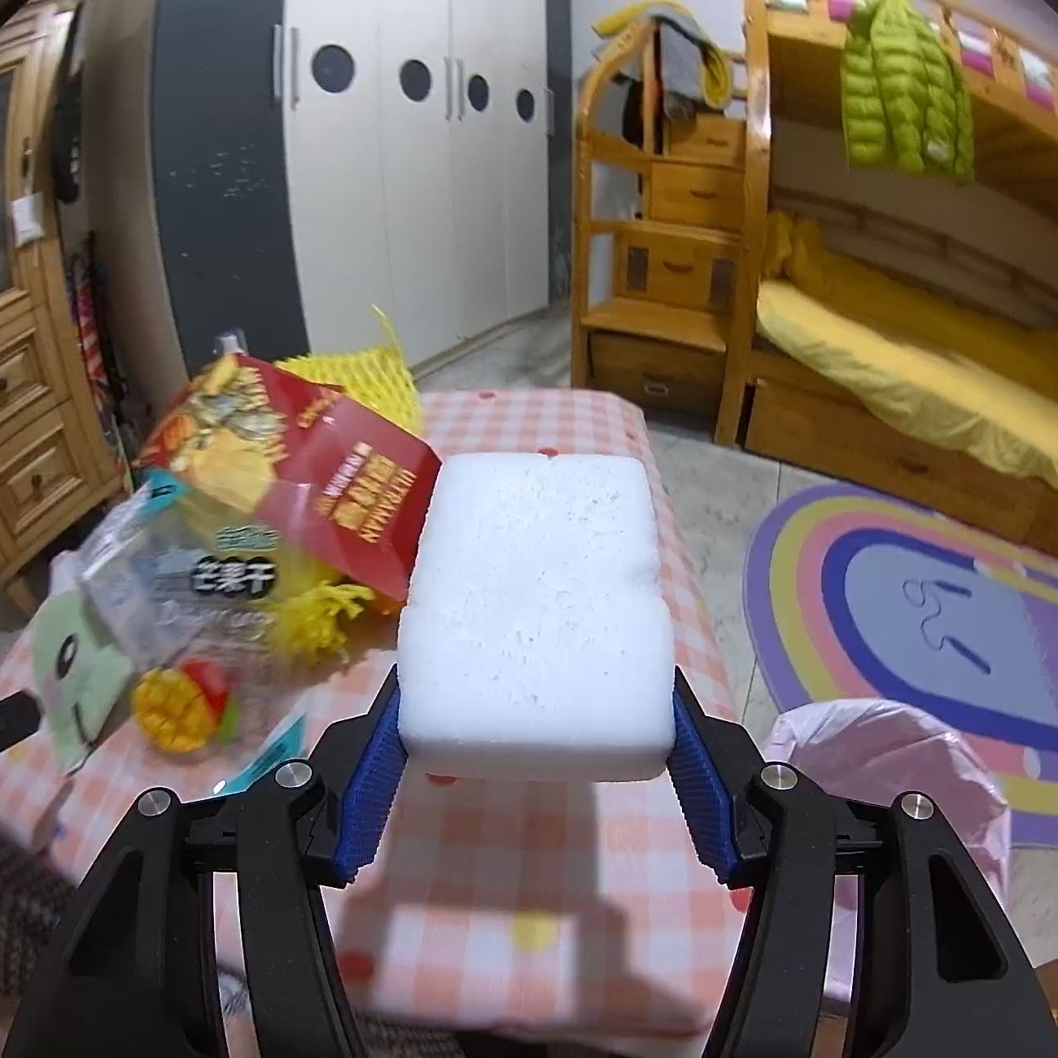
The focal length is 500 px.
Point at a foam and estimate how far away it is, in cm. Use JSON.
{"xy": [538, 611], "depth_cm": 11.4}
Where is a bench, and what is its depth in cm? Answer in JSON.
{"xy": [530, 937], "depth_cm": 12.4}
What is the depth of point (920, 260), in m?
1.553
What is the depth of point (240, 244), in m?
0.863
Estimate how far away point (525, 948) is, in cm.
12.1
